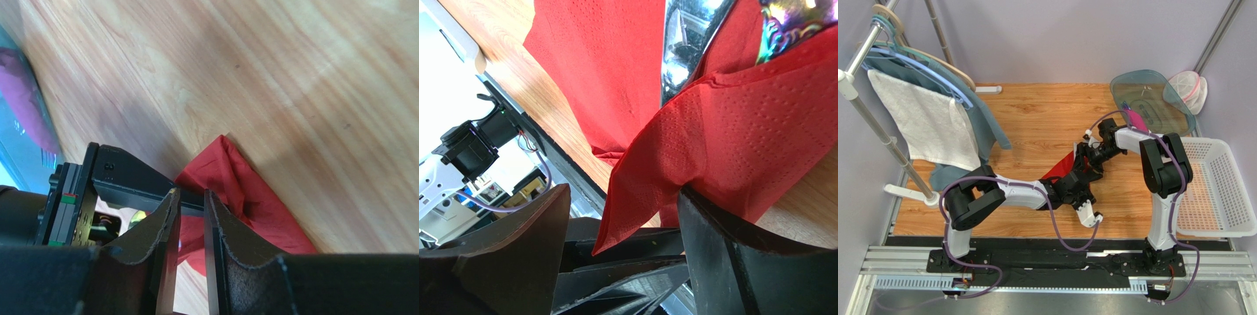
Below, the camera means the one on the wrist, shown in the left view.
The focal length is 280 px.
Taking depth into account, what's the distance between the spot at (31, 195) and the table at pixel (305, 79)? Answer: 16.7 cm
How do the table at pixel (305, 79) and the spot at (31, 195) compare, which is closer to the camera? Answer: the table at pixel (305, 79)
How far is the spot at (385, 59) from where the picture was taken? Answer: 7.8 cm
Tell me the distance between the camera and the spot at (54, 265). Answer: 3.1 cm
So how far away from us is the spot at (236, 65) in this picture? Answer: 11.4 cm
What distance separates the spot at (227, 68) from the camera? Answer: 11.8 cm
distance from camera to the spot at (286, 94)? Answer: 10.6 cm
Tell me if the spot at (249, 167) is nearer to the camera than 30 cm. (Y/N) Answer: Y
